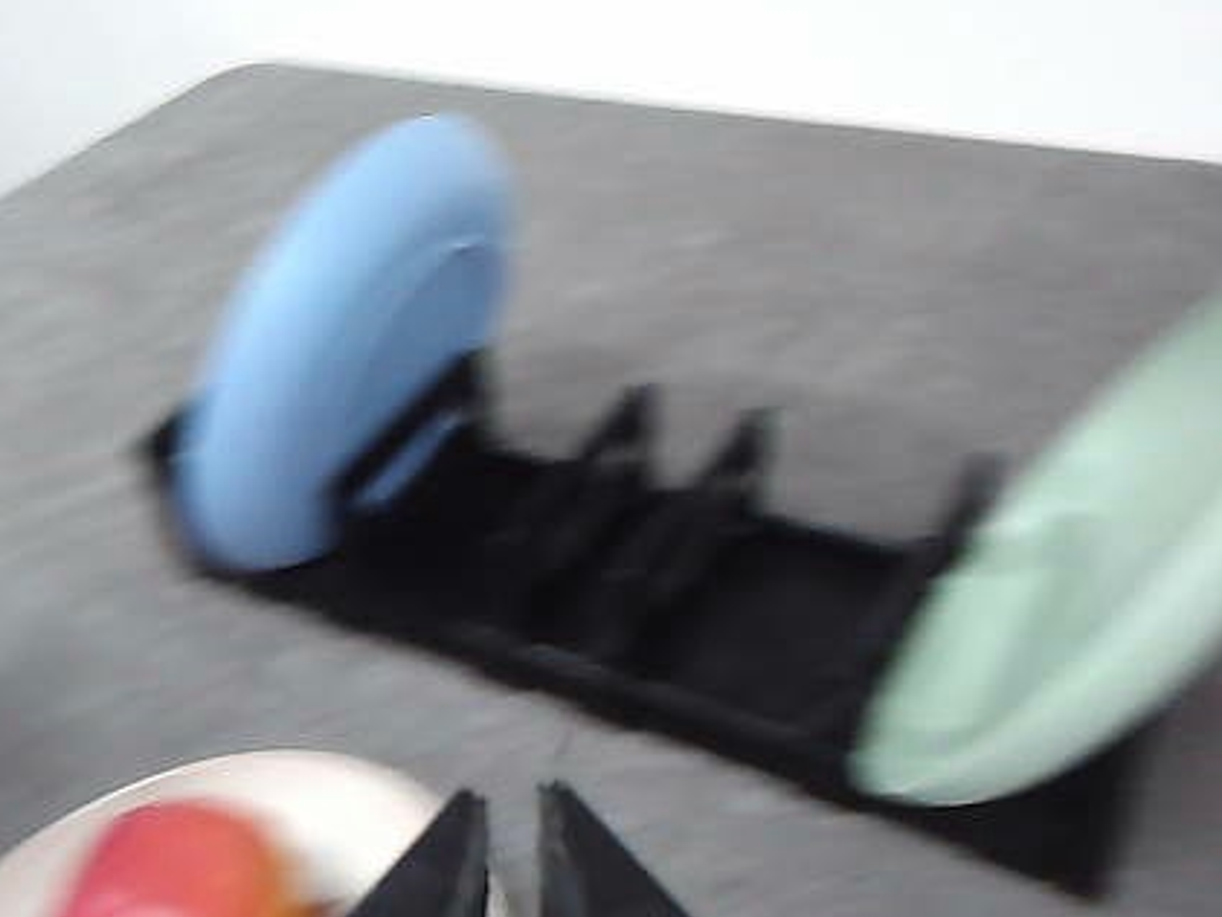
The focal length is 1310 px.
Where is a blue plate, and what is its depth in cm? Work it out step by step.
Location: (378, 282)
Endpoints: (191, 540), (488, 142)
Apparent size = √((488 − 191)² + (540 − 142)²) = 497 px
Real size ≈ 19.5 cm
Distance = focal length × real size / apparent size = 1310 × 19.5 / 497 = 51.4 cm
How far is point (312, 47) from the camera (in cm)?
106.5
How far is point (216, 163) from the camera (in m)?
0.951
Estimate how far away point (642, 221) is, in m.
0.779
